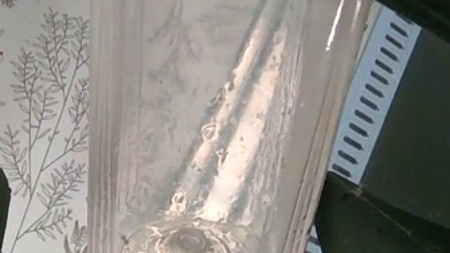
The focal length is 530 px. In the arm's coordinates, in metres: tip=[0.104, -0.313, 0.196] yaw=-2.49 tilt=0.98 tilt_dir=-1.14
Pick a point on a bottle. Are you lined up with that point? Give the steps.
Bottle: at (246, 152)
Where the gripper would land if lowered straight down: (157, 179)
Error right in the image ~ 0.016 m
Error up in the image ~ 0.008 m
Image right, in the arm's axes = (cos(yaw), sin(yaw)) = (cos(-2.49), sin(-2.49)) = (-0.795, -0.606)
Image up, in the arm's axes = (-sin(yaw), cos(yaw)) = (0.606, -0.795)
Move = error right * image right + error up * image up = 0.016 * (-0.795, -0.606) + 0.008 * (0.606, -0.795) = (-0.008, -0.016) m
Target = tip + move = (0.104, -0.313) + (-0.008, -0.016) = (0.096, -0.329) m
Length of the move = sqrt((-0.008)**2 + (-0.016)**2) = 0.018 m
Lined up (within 0.02 m)? 0.018 < 0.02, so yes
